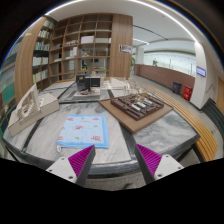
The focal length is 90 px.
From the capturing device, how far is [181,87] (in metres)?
2.951

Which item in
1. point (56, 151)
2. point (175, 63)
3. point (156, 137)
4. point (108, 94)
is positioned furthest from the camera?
point (175, 63)

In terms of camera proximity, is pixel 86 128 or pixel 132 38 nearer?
pixel 86 128

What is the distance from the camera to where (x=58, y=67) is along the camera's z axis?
9.210ft

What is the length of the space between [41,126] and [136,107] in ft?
2.211

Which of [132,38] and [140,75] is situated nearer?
[132,38]

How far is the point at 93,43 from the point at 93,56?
1.632ft

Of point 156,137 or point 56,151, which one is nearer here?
point 56,151

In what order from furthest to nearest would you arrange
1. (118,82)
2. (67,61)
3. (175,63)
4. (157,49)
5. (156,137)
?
(157,49)
(175,63)
(67,61)
(118,82)
(156,137)

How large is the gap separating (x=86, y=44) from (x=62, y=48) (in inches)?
33.99

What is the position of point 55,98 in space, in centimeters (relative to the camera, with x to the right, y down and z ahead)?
(-46.0, -10.8, 59.7)

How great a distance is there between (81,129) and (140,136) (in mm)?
313

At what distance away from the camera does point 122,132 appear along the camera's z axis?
450 millimetres

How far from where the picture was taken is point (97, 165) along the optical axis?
11.09 inches

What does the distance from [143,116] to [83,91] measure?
0.713m

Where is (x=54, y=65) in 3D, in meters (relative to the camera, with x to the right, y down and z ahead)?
(-2.237, -1.795, 2.462)

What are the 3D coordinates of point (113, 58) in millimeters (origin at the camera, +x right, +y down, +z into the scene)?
(43, -1712, 2444)

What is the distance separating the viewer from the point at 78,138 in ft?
1.271

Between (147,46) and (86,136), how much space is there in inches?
301.59

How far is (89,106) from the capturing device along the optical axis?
684 millimetres

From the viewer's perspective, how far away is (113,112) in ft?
1.998

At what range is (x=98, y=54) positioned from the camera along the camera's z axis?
2.668 m

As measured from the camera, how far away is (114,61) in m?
2.498
